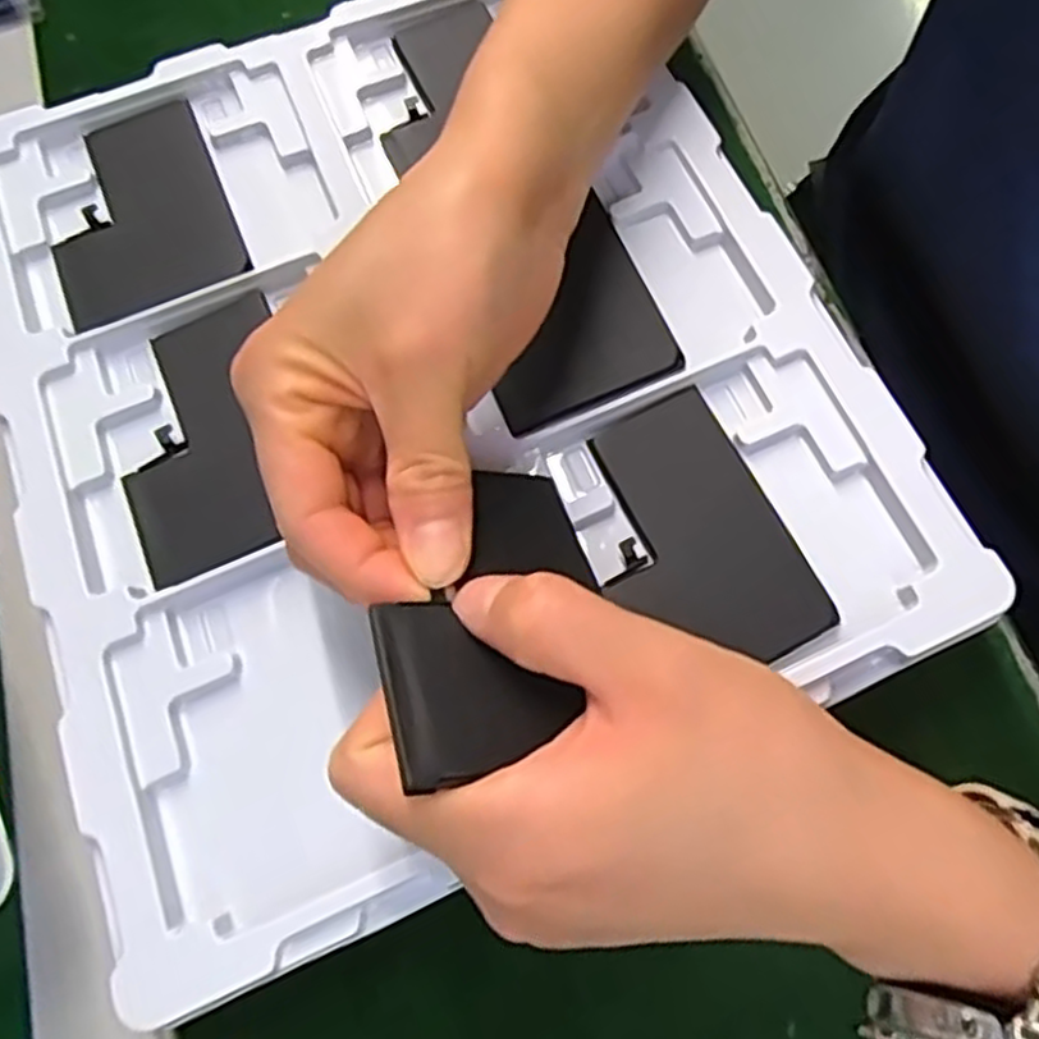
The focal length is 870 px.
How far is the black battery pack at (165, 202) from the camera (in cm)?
34.5
